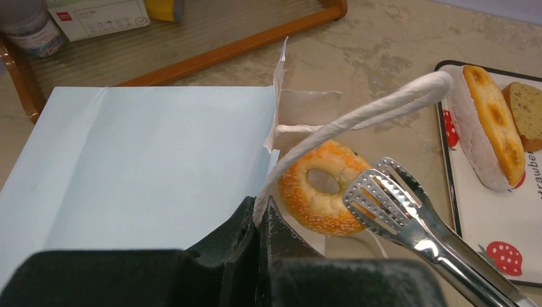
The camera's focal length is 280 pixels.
direction to move the tray near (497, 223) to reach the donut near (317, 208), left or right: left
In this picture, the loaf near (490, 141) is positioned, with respect to the donut, to the right.
the depth move for the loaf to reach the donut, relative to the camera, is closer
the depth move for the donut to reach the tray near (497, 223), relative to the camera, is farther
Vertical direction in the photo, the loaf to the donut: down.
